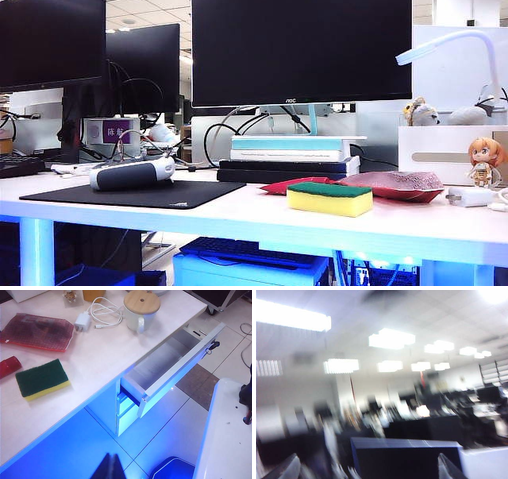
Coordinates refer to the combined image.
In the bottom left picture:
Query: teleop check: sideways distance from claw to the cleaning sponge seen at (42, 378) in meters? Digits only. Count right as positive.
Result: -0.193
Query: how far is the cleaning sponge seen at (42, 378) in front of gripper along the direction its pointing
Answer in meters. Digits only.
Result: 0.301
